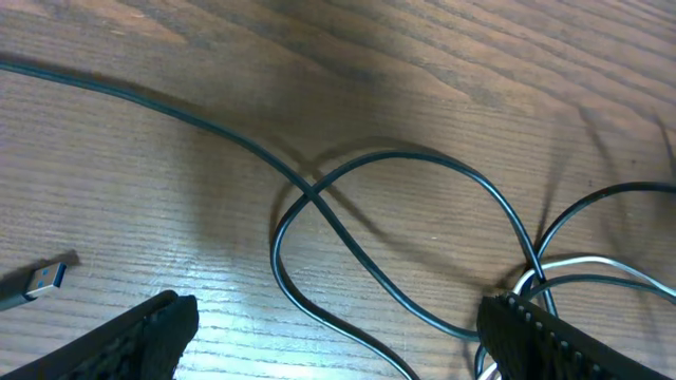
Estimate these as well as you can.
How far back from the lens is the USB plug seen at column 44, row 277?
~6.2 inches
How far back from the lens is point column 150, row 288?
~6.6 inches
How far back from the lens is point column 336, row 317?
~7.4 inches
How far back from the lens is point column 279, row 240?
~7.1 inches
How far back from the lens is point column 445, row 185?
~7.9 inches
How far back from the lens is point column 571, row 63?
~8.7 inches
